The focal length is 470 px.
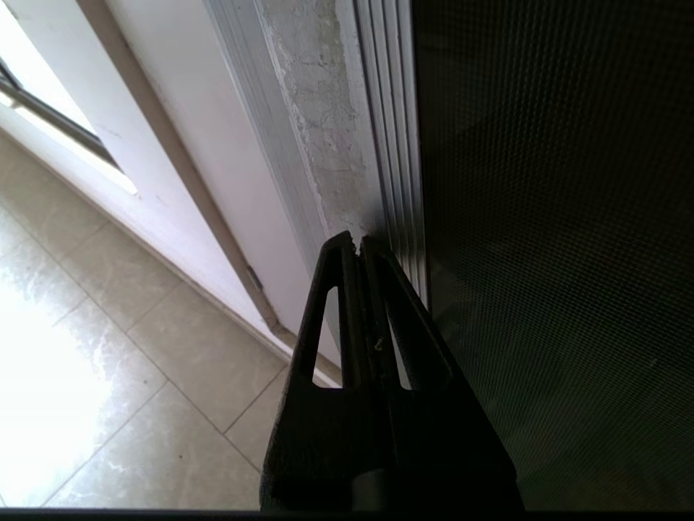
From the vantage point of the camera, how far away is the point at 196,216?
1.010 m

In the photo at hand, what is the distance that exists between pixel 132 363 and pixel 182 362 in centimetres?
19.2

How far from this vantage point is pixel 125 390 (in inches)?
60.48

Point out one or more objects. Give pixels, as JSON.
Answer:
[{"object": "door", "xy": [598, 253]}]

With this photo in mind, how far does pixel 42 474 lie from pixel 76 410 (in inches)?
8.10

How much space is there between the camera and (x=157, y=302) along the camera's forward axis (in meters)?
1.729

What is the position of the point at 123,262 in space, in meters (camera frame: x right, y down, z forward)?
(-0.920, 0.004, 1.887)

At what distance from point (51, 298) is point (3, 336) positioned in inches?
8.78

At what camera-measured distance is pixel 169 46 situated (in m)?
0.615

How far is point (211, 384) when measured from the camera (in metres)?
1.493

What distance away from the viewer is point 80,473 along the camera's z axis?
139.6 centimetres

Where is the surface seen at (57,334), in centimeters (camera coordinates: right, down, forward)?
(-110.5, 28.0, 172.9)

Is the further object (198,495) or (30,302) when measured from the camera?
(30,302)

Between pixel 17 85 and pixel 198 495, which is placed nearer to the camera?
pixel 198 495

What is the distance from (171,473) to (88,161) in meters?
0.992

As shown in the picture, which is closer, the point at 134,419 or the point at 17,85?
the point at 134,419

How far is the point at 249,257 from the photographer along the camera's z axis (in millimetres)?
1082

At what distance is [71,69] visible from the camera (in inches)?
34.28
